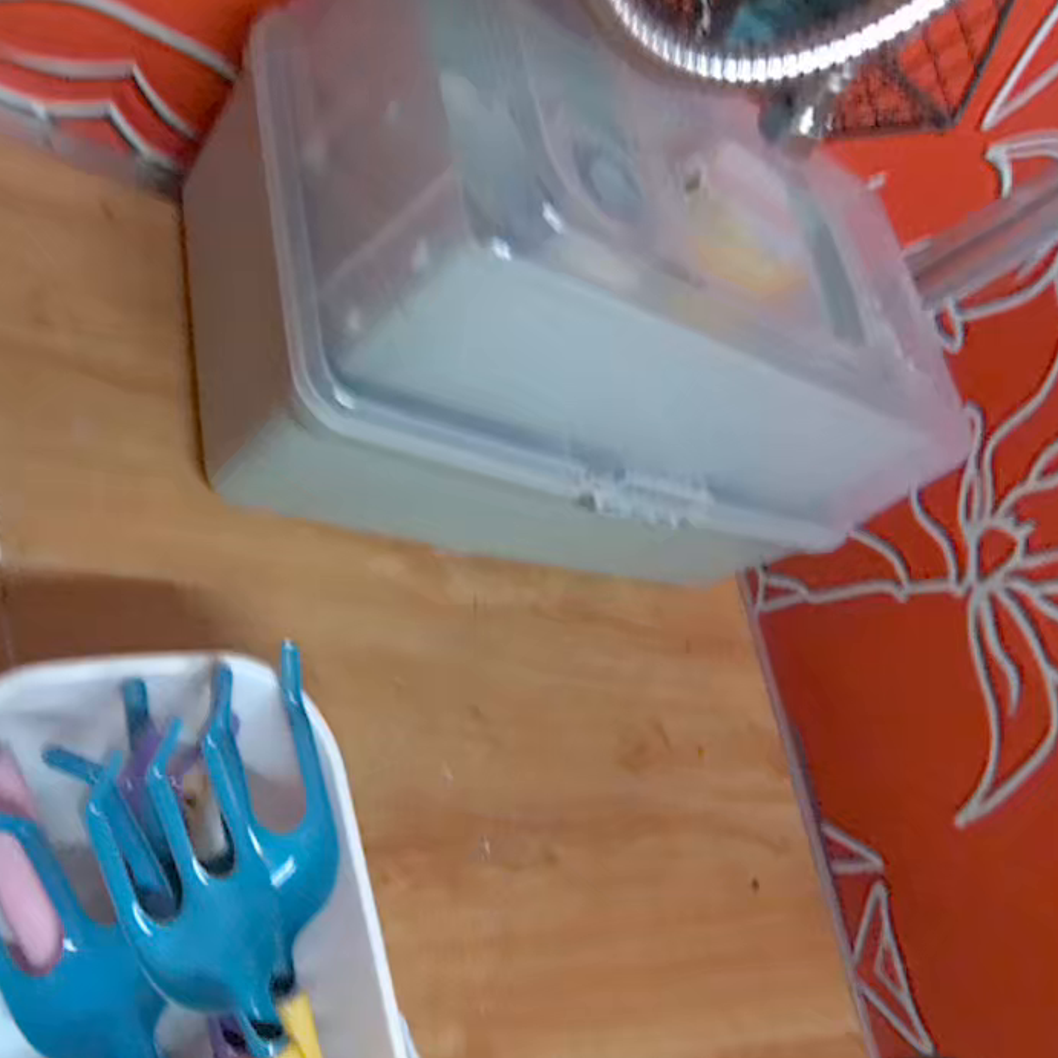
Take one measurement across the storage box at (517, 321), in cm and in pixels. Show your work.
Actual size ≈ 43.7 cm
Edge pixels: (225, 112), (831, 546)
Size in the image = √((831 − 225)² + (546 − 112)²) = 745 px
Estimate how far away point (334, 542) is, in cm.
55.1
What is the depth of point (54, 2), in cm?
51.0
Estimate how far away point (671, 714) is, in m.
0.68
